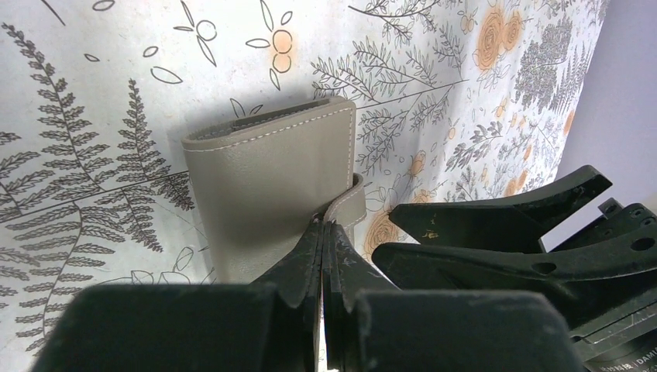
Operator: How far do I shift left or right to line up with the card holder at x=270, y=160? (Unit: millimeters)
Robot: Left 20 mm.
Operator: What's the camera's distance to the card holder at x=270, y=160? (Unit: millimeters)
Robot: 123 mm.
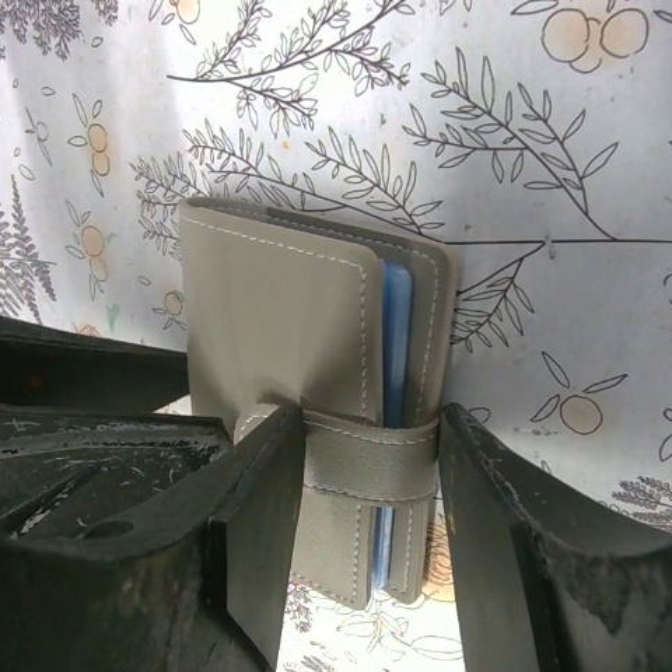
Operator: How far do I shift left or right to line up with the card holder at x=279, y=265? (Unit: millimeters)
Robot: Left 21 mm.
Operator: What's the camera's distance to the blue credit card at x=395, y=273? (Unit: millimeters)
Robot: 130 mm.
